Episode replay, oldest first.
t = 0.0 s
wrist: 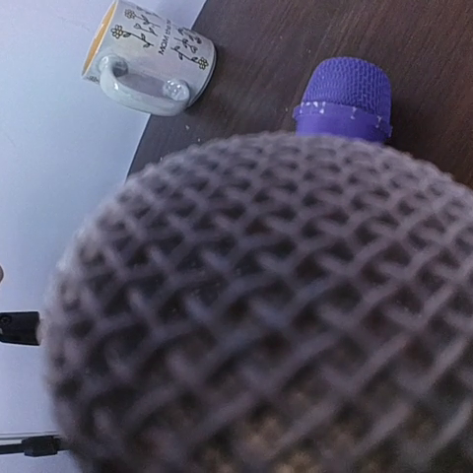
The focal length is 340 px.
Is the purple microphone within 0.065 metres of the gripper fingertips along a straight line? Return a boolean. false
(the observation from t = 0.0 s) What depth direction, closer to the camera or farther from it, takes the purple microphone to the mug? farther
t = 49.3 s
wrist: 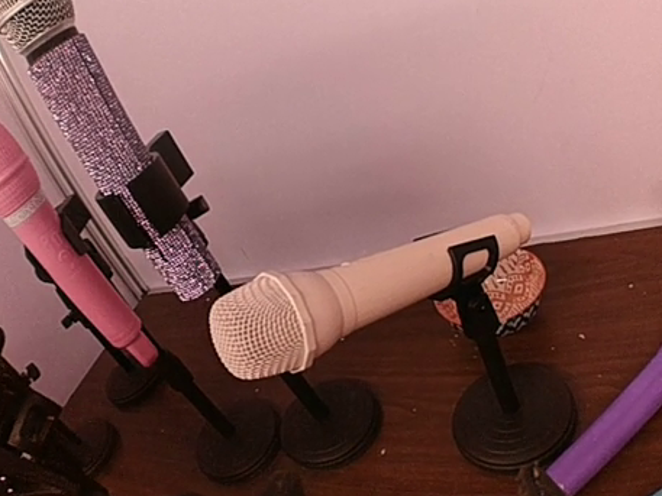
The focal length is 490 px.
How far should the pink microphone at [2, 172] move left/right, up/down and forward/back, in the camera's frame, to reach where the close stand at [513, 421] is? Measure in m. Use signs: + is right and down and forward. 0.357, 0.202, 0.147
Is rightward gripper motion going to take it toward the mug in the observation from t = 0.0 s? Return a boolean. false
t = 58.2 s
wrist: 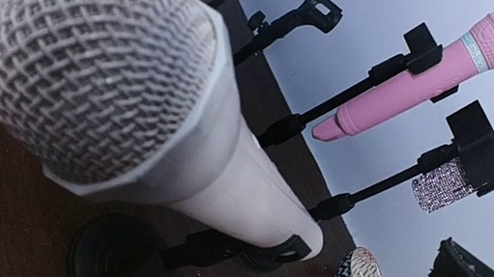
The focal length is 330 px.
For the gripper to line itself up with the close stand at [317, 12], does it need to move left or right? right
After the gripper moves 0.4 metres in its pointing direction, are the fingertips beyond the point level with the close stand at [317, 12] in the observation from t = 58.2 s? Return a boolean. true
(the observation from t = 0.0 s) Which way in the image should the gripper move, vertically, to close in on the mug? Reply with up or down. up
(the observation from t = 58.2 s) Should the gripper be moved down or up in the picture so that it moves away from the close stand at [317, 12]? down
